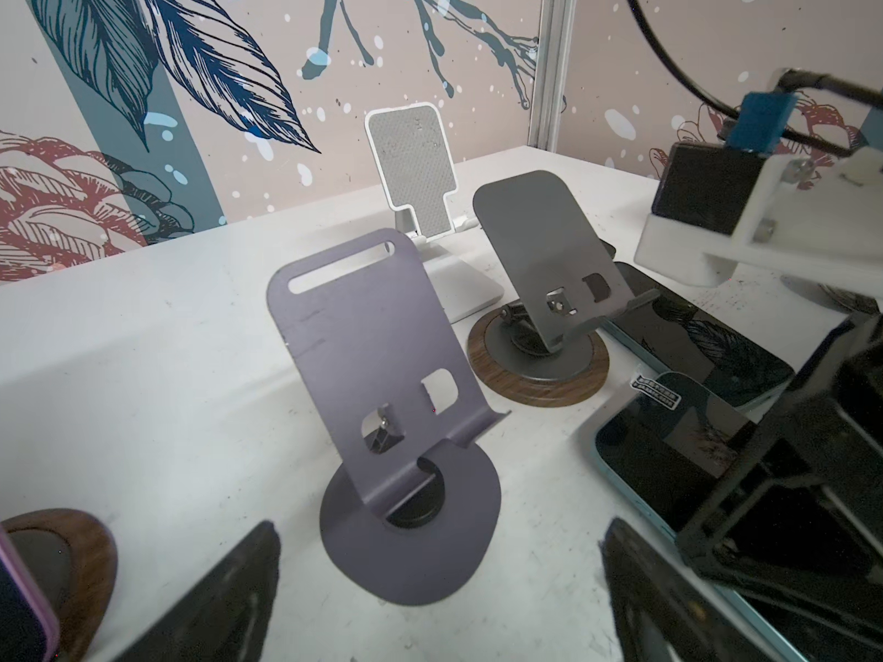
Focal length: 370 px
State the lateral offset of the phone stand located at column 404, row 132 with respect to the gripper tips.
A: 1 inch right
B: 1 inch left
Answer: B
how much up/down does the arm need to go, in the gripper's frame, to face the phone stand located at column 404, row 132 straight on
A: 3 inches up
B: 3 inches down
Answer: A
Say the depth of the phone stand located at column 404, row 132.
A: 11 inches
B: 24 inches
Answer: A
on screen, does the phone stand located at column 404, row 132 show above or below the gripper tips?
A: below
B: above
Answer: B
